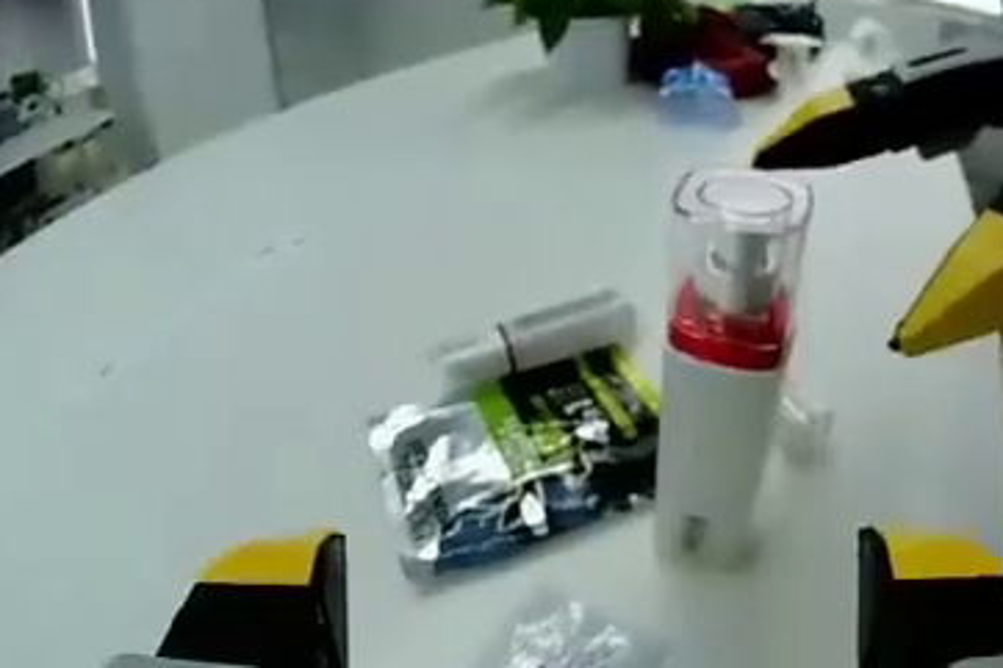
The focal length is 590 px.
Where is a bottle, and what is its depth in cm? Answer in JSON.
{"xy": [738, 220], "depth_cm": 15.2}
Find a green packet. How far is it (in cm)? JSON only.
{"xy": [505, 469], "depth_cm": 28.0}
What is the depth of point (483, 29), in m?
2.440
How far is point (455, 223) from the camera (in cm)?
53.0
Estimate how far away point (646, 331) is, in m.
0.381
